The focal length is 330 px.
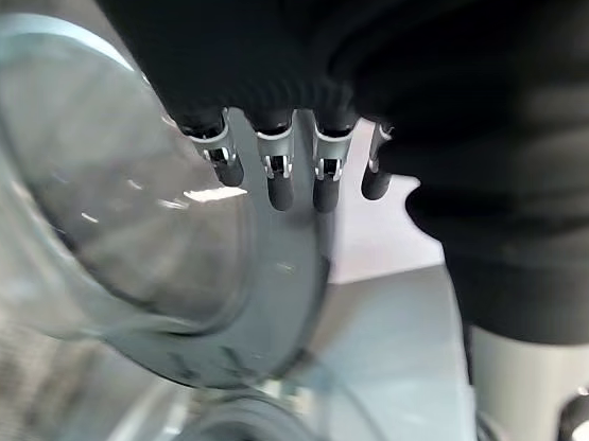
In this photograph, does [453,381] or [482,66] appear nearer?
[482,66]

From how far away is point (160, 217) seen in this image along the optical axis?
0.974ft

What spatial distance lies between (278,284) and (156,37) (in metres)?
0.204

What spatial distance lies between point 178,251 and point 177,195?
55 millimetres

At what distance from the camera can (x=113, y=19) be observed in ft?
0.238

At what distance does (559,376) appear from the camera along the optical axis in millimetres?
64

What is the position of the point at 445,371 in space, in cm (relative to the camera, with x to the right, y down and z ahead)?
(11.0, 11.0, 22.8)

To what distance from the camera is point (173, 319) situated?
1.102ft

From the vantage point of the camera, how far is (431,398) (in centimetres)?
22.4

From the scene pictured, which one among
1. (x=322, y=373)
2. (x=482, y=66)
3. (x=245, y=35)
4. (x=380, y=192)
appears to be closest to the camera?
(x=482, y=66)

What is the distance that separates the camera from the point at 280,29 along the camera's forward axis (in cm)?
6.6

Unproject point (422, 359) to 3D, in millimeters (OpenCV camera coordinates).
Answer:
(99, 107, 242)

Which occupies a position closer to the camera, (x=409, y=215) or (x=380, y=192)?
(x=409, y=215)

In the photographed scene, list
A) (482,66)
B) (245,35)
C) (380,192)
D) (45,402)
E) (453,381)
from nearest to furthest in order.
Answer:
(482,66)
(245,35)
(380,192)
(453,381)
(45,402)

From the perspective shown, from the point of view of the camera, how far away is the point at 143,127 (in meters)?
0.262

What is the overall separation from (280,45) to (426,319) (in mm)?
247

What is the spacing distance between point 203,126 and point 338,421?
24.7 centimetres

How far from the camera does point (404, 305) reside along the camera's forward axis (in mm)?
275

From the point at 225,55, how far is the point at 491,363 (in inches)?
3.59

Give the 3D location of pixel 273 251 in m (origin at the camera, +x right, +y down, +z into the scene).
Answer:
(-0.016, 0.024, 0.248)

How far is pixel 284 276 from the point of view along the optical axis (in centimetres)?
25.1

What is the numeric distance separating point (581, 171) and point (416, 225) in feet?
0.097

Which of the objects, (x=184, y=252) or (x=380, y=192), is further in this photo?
(x=184, y=252)
